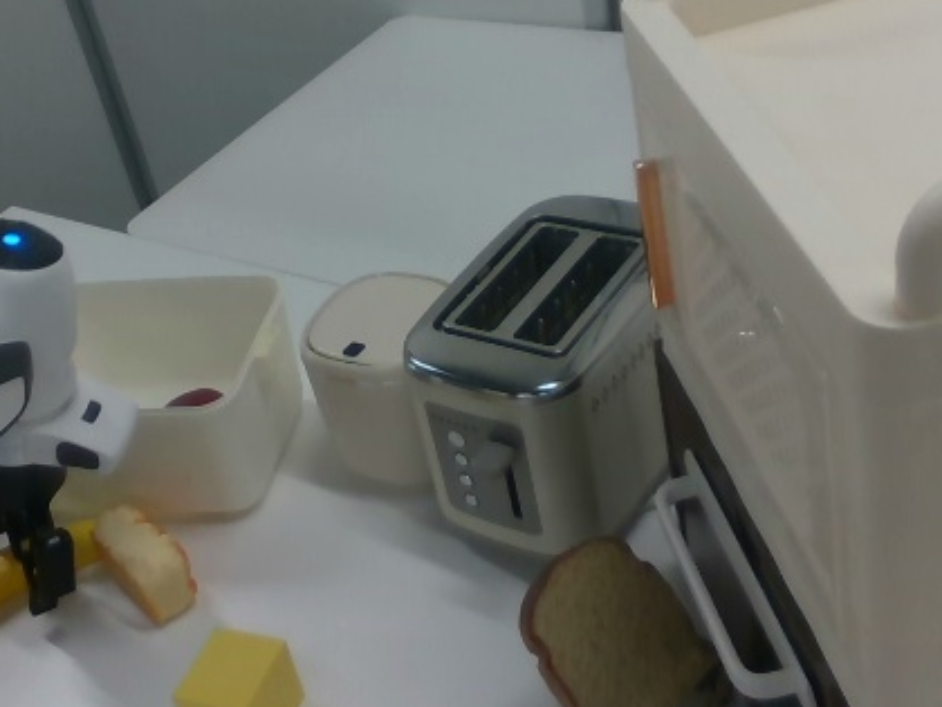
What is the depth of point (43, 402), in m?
0.976
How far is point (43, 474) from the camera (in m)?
1.030
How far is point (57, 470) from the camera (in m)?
1.042
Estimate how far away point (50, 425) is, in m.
0.985
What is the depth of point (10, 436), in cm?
97.9
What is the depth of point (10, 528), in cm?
106.2
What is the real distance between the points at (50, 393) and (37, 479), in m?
0.086
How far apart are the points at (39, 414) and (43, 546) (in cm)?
11.9
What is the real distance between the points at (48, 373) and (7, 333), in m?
0.064
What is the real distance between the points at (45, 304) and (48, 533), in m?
0.215
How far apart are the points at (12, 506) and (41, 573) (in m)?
0.057
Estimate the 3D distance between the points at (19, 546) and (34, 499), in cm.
5.3
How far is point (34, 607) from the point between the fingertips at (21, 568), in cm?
5.2
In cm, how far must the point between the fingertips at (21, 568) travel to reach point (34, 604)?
5.3
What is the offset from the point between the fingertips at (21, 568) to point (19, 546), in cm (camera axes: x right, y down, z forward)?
1.6, -3.3, -7.2
